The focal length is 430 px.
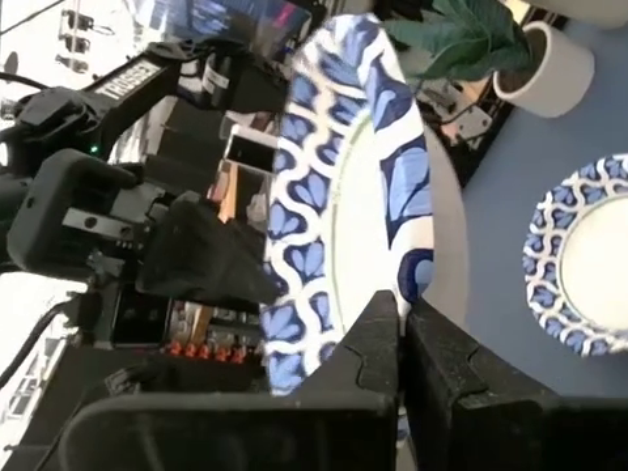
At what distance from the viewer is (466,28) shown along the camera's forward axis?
1.452 ft

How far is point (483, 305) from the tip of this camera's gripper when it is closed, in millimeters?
505

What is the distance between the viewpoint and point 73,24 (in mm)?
3725

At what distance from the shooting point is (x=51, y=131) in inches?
12.87

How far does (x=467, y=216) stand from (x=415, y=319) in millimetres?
602

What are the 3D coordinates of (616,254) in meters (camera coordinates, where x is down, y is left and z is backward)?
(0.018, -0.289, -0.376)

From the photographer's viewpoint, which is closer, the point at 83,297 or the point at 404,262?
the point at 404,262

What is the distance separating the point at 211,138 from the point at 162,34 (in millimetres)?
2896

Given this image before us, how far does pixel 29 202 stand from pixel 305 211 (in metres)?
0.14

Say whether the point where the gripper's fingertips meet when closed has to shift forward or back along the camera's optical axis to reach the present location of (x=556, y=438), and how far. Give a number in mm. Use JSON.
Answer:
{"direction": "back", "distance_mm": 74}

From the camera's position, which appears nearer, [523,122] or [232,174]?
[523,122]

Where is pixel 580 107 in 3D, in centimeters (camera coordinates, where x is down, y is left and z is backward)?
(-15.5, -32.3, -48.4)

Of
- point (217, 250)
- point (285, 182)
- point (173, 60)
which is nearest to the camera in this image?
point (285, 182)

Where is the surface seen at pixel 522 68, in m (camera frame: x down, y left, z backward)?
(-0.202, -0.253, -0.490)

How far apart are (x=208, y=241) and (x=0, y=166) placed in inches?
6.59

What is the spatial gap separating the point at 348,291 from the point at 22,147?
0.26m

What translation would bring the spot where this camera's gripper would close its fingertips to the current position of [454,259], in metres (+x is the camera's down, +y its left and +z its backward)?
(-0.012, -0.020, -0.016)

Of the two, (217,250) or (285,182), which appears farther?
(217,250)

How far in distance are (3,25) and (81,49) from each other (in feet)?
1.63

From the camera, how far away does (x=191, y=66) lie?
531mm

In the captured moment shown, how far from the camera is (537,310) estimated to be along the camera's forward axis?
0.41 metres

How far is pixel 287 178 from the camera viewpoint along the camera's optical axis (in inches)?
9.00

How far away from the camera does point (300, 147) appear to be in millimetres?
220

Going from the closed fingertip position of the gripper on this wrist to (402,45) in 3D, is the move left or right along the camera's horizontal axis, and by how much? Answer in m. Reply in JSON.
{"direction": "right", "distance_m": 0.083}

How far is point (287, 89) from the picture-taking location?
57.2 cm

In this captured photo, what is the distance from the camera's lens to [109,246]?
252mm

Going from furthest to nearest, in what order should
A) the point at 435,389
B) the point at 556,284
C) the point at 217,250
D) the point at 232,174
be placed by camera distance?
the point at 232,174, the point at 556,284, the point at 217,250, the point at 435,389
